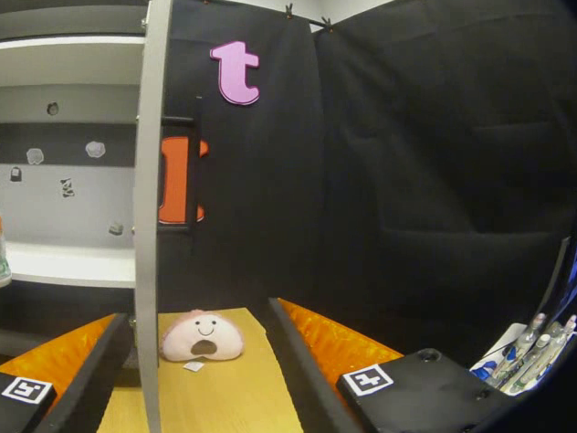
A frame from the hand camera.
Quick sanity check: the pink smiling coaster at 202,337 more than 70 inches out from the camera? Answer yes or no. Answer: No
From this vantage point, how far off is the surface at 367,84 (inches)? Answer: 39.8
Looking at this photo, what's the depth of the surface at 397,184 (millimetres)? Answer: 998
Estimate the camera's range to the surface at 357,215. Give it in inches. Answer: 43.8
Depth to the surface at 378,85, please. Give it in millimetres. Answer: 981
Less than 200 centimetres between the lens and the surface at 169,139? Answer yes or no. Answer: Yes
